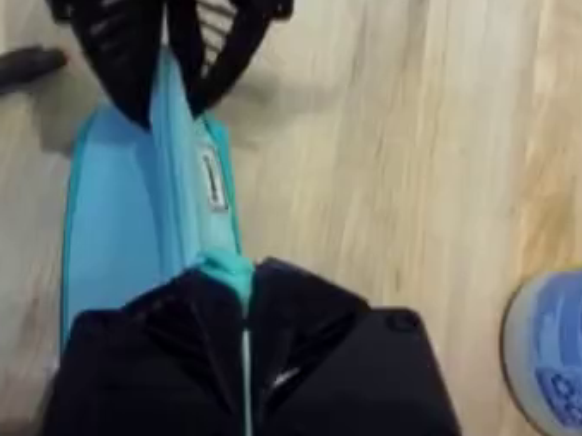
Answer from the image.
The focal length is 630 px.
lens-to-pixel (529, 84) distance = 18 inches
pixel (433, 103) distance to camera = 16 inches
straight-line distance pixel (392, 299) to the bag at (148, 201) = 7 inches
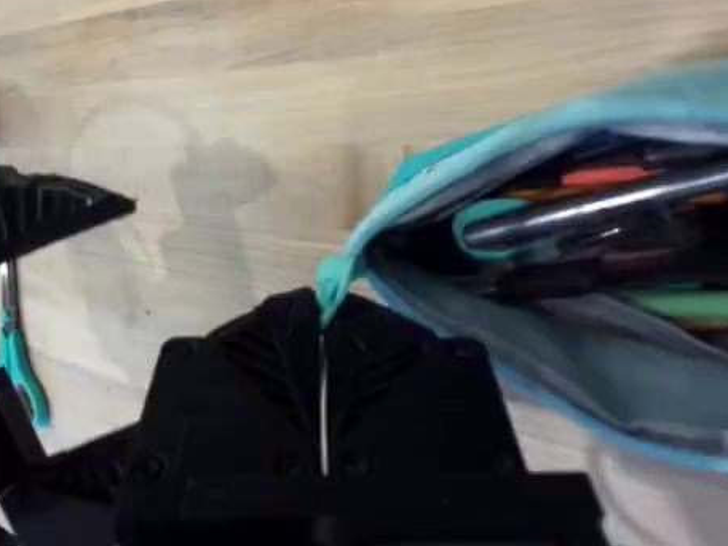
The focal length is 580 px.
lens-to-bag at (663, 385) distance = 9 inches
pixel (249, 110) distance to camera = 13 inches
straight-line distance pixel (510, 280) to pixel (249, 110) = 7 inches
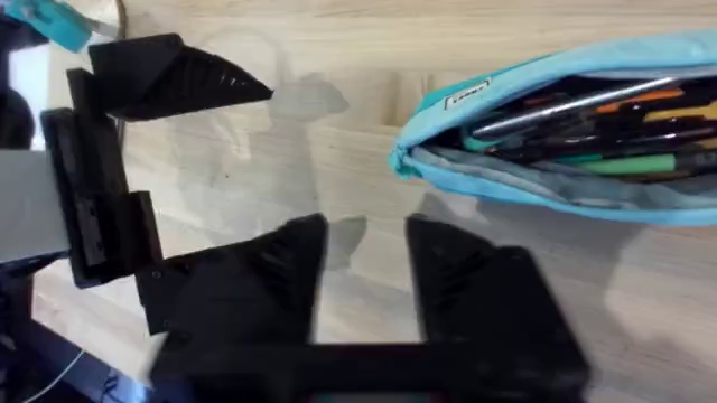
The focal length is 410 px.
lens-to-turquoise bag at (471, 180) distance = 9 inches
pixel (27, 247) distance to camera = 8 inches
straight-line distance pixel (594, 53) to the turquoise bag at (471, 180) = 4 inches
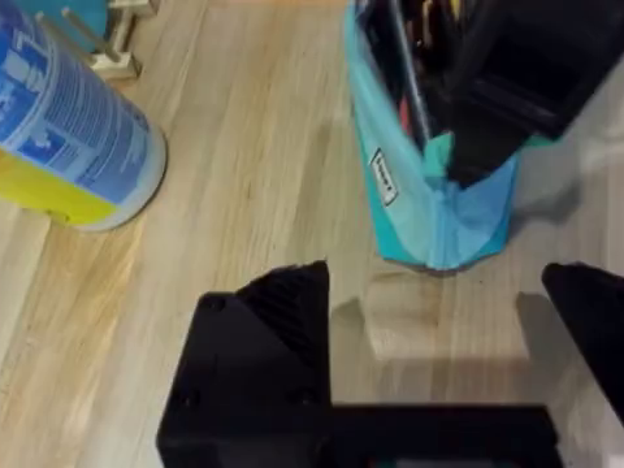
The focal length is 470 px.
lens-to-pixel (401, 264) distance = 12 inches
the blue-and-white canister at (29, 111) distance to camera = 11 inches
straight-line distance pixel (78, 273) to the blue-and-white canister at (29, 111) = 6 inches
